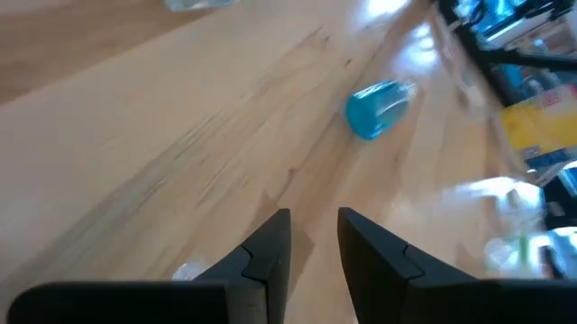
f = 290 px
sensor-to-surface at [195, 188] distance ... 5.0 inches
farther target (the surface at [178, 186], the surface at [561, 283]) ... the surface at [178, 186]
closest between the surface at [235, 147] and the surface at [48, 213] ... the surface at [48, 213]
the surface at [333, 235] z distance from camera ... 6.6 inches
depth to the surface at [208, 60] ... 6.1 inches
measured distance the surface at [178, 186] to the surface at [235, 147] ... 1.4 inches
